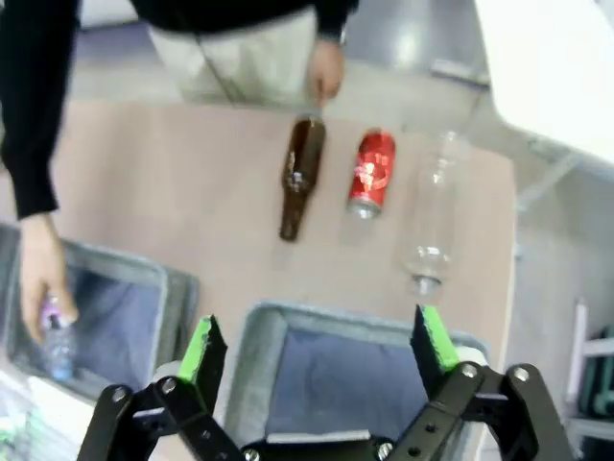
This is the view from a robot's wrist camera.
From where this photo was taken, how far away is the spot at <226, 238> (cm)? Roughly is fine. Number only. 53
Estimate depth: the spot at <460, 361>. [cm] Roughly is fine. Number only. 10
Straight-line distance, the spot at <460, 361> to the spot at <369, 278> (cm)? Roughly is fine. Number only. 37
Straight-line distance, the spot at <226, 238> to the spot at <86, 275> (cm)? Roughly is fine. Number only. 24
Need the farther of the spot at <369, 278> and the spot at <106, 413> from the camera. spot at <369, 278>
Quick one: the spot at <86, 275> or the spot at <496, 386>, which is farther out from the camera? spot at <86, 275>
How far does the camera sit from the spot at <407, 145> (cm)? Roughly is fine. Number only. 52
